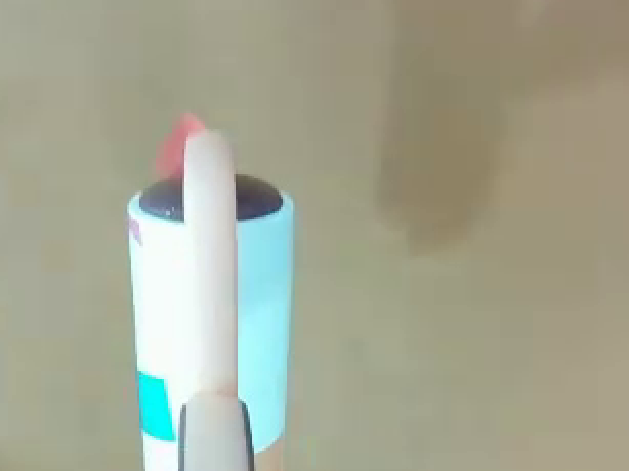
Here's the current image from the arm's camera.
**Question:** Which is the far one, pixel (308,175) or pixel (593,41)?
**Answer:** Pixel (308,175)

**Question:** Which is the far one, pixel (533,304) or pixel (134,363)?
**Answer:** Pixel (134,363)

**Question:** How far away does pixel (507,113) sit from the point where this was shot?
**Answer:** 14.0 in

**Question:** How far does pixel (367,373) lie from the point of view of this shot?
**Answer:** 15.8 in

**Question:** What's the camera's distance to pixel (564,154)?
**Answer:** 13.8 in

